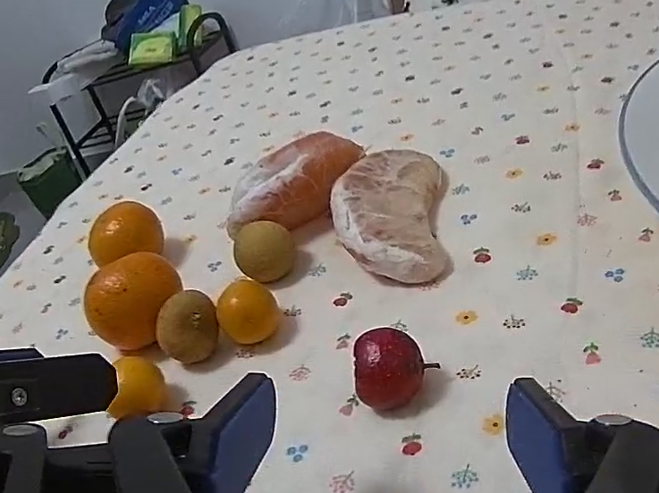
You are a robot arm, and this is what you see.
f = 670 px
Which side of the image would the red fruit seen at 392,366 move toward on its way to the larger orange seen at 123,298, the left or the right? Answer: left
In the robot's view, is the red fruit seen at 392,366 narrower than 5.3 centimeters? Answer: yes
